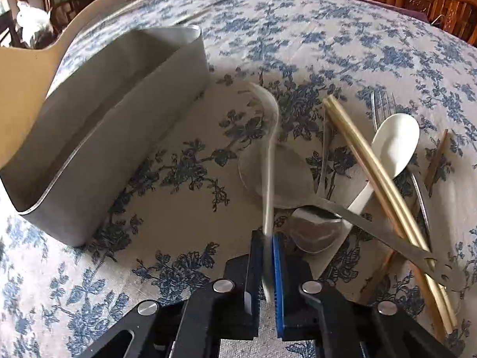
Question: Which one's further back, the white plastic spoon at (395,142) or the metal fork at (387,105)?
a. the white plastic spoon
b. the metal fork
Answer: b.

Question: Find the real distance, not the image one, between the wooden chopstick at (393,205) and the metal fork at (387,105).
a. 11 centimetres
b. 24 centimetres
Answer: a.

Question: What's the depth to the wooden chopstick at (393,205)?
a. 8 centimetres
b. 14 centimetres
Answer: b.

